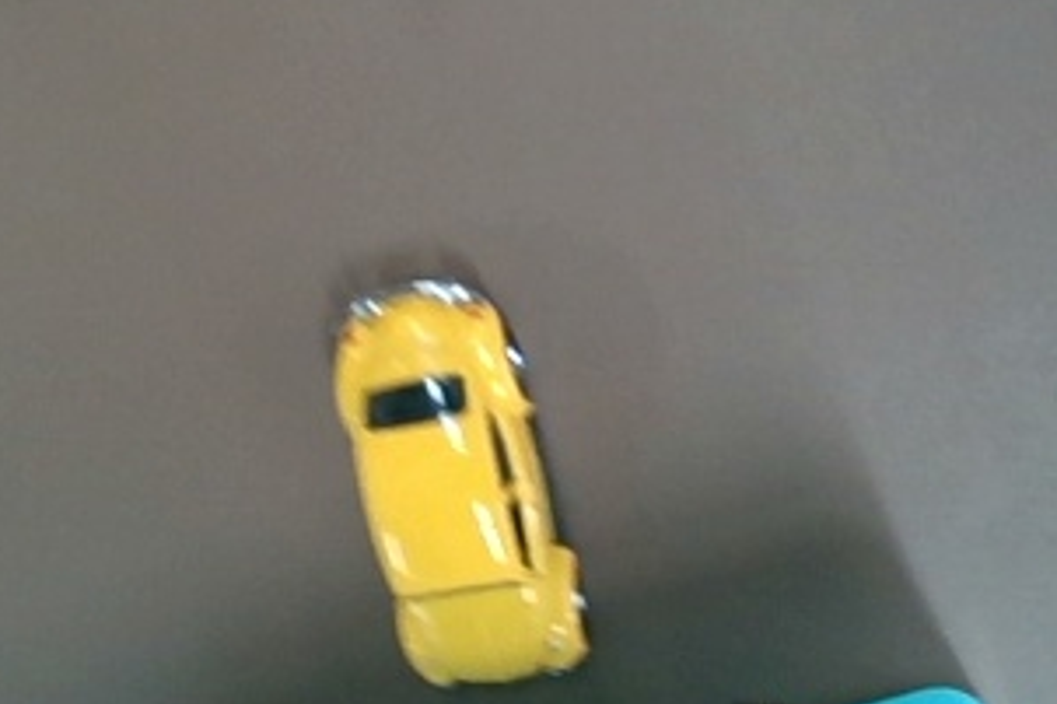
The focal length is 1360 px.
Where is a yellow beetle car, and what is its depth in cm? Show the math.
Pixel: (435, 408)
Edge pixels: (405, 287), (509, 679)
Size in the image = √((509 − 405)² + (679 − 287)²) = 406 px
True size ≈ 10.5 cm
Distance = focal length × true size / size in the image = 1360 × 10.5 / 406 = 35.2 cm
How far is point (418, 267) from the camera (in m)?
0.348
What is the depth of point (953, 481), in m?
0.337
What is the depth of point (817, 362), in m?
0.336
